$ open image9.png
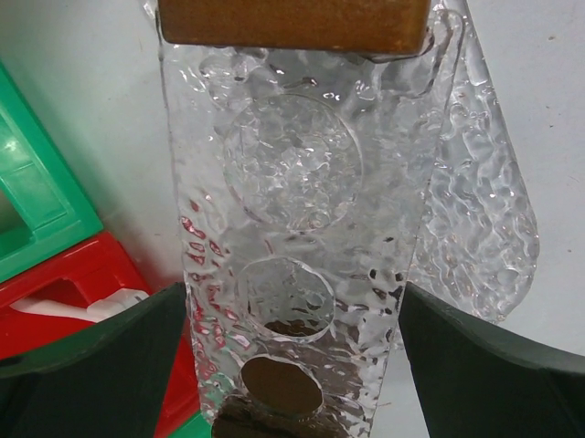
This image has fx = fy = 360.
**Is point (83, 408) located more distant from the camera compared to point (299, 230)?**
No.

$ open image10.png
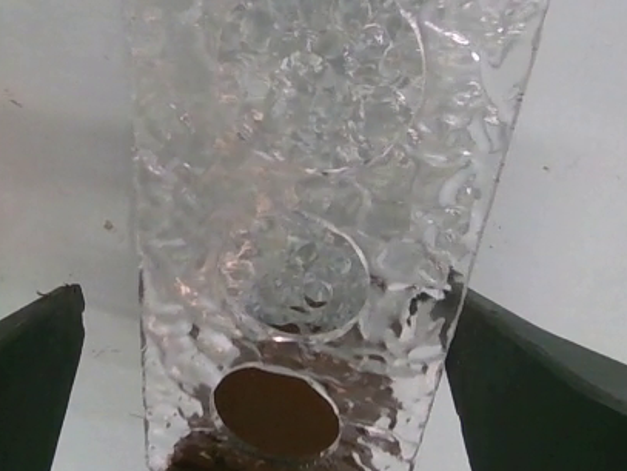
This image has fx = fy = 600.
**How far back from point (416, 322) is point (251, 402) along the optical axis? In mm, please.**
22 millimeters.

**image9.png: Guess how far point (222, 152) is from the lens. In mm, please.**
90 millimeters.

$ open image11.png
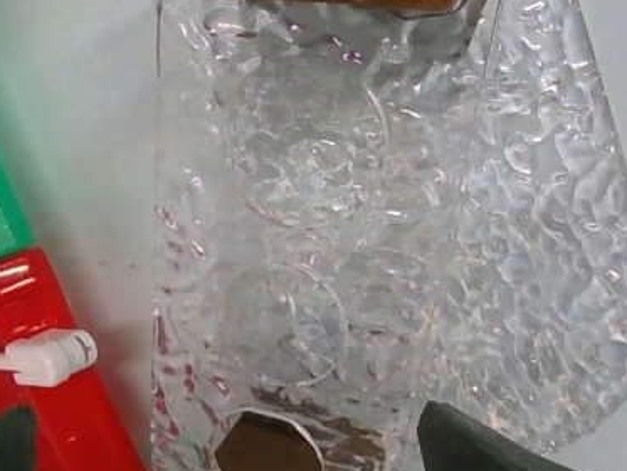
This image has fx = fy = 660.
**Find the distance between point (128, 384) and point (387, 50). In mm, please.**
196 millimeters.

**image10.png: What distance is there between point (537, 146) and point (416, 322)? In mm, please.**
82 millimeters.

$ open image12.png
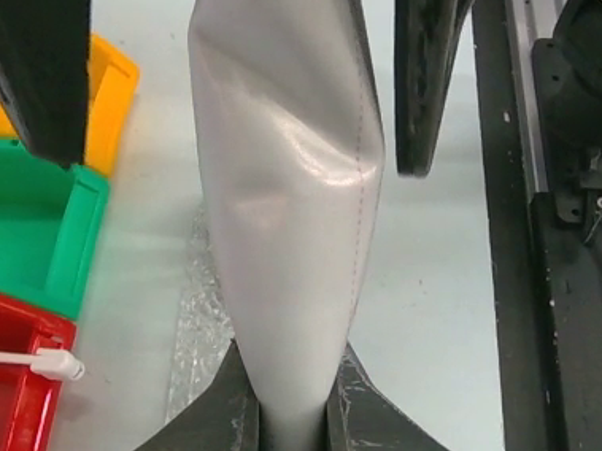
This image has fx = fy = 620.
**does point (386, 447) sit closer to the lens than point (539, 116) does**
Yes.

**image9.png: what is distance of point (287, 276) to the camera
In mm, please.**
101 millimeters.

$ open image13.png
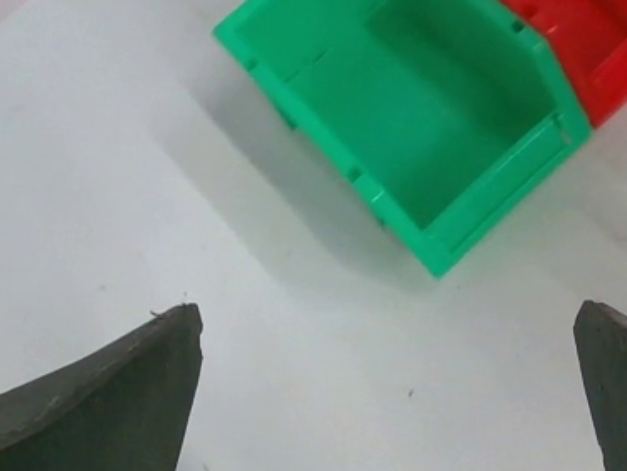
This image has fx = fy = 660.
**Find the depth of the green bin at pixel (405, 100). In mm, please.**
414 millimeters.

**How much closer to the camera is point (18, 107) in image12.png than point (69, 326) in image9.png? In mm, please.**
164 millimeters.

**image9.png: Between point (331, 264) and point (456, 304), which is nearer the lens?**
Point (331, 264).

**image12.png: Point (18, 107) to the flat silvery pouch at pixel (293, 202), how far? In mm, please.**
57 millimeters.

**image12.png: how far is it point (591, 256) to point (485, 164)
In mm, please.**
118 millimeters.

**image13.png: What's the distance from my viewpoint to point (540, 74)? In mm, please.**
327 millimeters.

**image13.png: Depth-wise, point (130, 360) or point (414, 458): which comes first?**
Point (130, 360).

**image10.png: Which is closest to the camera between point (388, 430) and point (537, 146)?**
Point (388, 430).

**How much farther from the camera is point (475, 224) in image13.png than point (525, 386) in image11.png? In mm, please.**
117 millimeters.

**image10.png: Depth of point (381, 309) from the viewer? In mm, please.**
141 millimeters.

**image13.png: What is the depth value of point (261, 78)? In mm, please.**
358 millimeters.

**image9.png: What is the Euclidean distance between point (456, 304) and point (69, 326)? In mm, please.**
282 millimeters.

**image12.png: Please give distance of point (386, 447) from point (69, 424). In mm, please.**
403 millimeters.

